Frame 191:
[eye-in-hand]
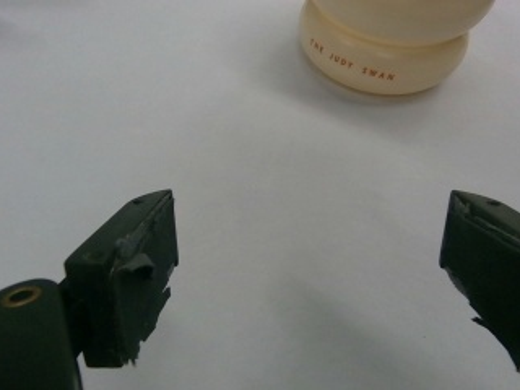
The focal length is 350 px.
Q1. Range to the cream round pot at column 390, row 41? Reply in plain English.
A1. The depth is 0.179 m.

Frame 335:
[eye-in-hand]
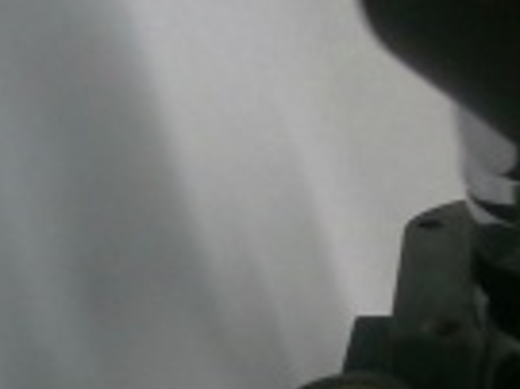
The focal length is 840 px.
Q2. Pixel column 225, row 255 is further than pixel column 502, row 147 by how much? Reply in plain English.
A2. That's about 0.055 m.

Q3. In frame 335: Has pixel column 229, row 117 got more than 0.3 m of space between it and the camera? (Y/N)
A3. N.

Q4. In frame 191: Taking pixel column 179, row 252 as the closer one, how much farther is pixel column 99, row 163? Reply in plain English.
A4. 0.025 m more distance.

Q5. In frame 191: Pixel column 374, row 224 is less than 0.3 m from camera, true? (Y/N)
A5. Y.

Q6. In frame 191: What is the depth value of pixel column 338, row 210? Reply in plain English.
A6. 0.168 m or so.

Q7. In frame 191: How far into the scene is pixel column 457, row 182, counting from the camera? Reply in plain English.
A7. About 0.178 m.

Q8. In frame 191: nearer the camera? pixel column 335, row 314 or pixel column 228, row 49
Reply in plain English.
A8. Pixel column 335, row 314, it seems.

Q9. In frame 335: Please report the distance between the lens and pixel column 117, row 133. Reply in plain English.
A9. The camera is 0.136 m from pixel column 117, row 133.

